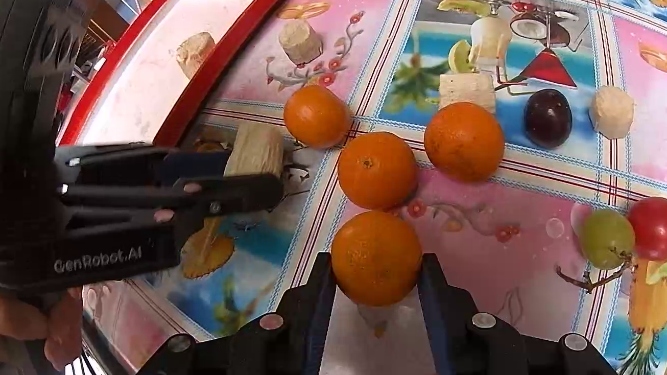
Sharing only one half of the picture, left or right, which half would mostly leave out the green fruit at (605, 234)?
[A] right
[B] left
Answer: [B] left
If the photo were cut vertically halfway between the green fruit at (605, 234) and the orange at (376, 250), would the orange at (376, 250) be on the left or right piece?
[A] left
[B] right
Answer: [A] left
